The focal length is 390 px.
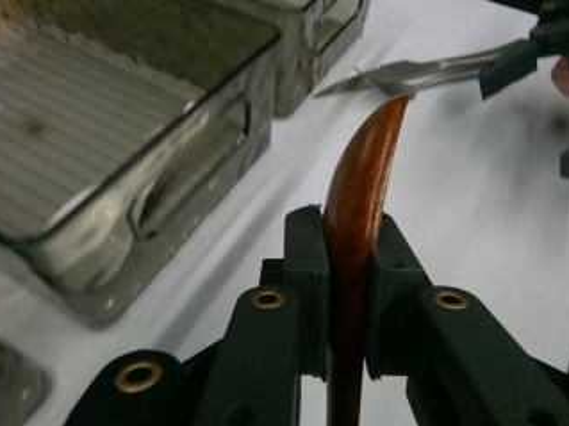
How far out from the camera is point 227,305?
0.622 feet

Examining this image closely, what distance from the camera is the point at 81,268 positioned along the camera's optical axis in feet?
0.463

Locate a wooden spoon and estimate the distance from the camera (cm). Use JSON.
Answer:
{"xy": [361, 179], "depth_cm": 8.3}

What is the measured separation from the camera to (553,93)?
12.41 inches

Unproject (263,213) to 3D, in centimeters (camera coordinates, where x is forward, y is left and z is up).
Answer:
(22.2, 1.2, 0.0)

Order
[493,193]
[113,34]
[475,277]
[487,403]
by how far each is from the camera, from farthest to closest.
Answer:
[113,34] > [493,193] > [475,277] > [487,403]

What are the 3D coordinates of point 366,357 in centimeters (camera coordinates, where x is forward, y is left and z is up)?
(8.1, -1.7, -3.1)

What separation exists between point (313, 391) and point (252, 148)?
0.134 meters

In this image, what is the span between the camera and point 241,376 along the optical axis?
53 millimetres

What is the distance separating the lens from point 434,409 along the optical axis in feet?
0.211

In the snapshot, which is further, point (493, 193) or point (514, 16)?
point (514, 16)

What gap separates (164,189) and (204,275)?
0.053m

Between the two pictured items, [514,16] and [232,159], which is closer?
[232,159]

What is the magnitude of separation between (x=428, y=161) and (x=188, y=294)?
0.577 ft

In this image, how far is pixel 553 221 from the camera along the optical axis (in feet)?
0.775

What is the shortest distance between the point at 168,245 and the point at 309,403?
0.098 meters

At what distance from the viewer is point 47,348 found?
0.564 feet

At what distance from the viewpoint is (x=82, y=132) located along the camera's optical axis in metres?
0.248
